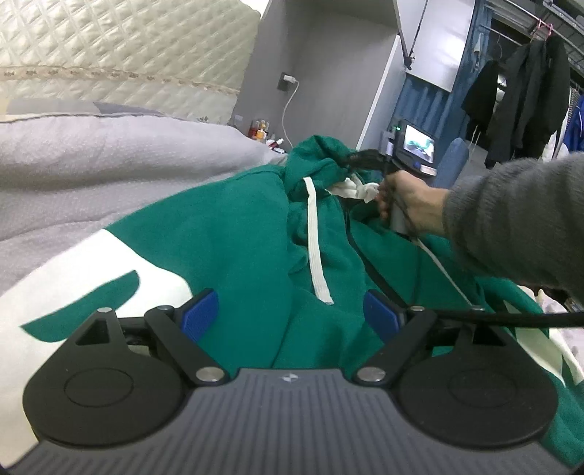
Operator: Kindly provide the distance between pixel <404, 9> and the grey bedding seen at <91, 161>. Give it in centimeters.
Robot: 135.2 cm
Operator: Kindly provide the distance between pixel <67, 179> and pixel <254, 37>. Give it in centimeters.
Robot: 90.4 cm
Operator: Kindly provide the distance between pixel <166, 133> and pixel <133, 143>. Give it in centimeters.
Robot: 7.1 cm
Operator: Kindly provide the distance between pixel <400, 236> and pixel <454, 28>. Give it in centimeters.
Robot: 214.8 cm
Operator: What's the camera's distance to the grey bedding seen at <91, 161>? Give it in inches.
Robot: 8.9 in
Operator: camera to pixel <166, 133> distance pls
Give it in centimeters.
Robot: 33.8 cm
